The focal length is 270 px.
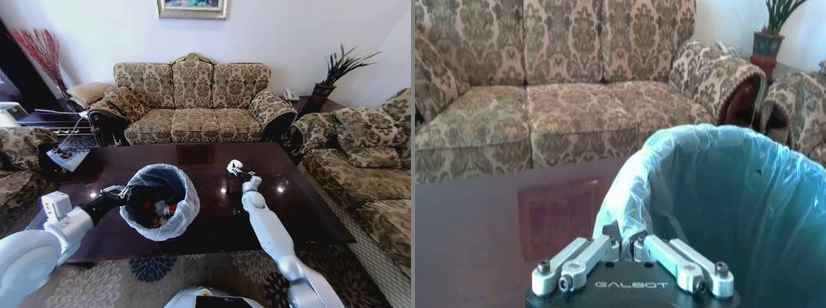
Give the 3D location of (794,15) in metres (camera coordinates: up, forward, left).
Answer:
(1.070, 2.732, -1.777)

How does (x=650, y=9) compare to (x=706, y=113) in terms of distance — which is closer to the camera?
(x=706, y=113)

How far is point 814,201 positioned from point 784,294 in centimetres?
7.9

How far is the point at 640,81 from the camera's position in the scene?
1893mm

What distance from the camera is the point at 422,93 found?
45.31 inches

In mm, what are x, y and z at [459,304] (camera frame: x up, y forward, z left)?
(-226, 519, 323)

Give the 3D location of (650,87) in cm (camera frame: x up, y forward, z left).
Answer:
(34.5, 180.7, -20.1)

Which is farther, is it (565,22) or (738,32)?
(738,32)

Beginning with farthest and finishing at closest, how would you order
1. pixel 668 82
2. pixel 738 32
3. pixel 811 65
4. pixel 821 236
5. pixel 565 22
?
pixel 811 65 > pixel 738 32 > pixel 668 82 > pixel 565 22 > pixel 821 236

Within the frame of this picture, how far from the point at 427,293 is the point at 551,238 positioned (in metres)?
0.269

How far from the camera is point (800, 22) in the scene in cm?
279.1

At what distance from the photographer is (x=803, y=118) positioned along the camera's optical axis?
1.461 metres

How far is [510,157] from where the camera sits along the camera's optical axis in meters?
1.208

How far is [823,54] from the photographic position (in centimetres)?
293.6

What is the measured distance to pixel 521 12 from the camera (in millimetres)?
1598

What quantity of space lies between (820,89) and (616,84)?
1.173m

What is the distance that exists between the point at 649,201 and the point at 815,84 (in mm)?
1642

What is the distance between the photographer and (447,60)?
1460 mm

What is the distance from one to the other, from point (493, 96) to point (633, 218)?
1460 millimetres

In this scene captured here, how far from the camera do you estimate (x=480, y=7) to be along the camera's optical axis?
1491 millimetres

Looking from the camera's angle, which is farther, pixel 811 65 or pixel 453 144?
pixel 811 65

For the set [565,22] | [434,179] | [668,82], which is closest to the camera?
[434,179]

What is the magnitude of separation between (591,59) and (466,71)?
2.550 ft
